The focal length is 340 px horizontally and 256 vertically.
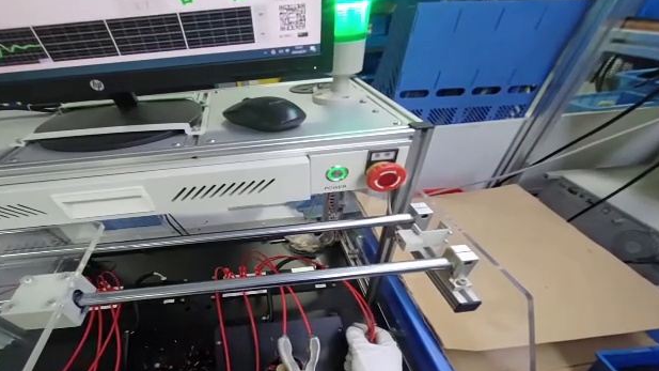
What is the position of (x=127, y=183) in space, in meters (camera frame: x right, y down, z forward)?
(-0.198, -0.004, 0.315)

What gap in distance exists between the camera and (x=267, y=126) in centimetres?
38.4

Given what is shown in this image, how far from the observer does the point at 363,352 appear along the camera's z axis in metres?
0.33

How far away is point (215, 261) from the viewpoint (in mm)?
718

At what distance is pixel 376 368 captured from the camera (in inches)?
12.41

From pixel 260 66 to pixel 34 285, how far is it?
366 mm

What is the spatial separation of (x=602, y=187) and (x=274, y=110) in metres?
0.84

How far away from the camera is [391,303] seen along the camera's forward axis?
0.55 m

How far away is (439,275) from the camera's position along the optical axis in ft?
1.11

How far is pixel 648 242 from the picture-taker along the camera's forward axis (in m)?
0.71

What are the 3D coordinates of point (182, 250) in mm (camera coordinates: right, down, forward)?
(-351, 200, 740)

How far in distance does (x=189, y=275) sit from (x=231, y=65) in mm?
539

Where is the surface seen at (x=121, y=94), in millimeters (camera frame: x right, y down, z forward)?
(-261, -147, 435)

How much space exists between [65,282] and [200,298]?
370mm

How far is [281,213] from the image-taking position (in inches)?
37.64

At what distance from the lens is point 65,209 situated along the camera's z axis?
0.31 meters
